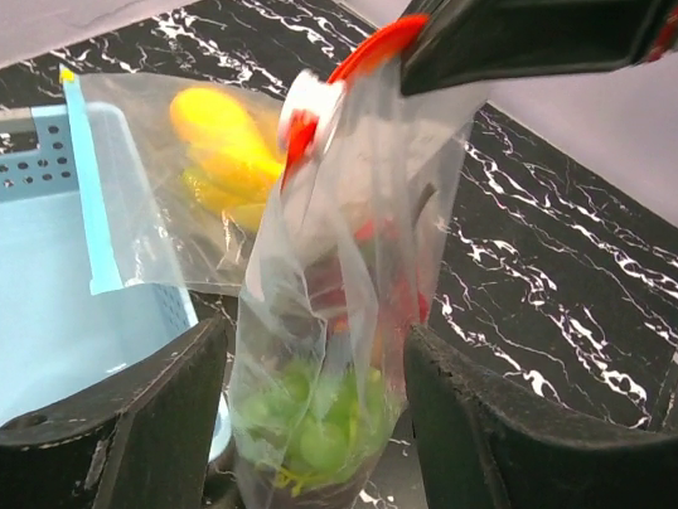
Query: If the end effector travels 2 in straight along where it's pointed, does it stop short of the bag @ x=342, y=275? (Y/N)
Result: N
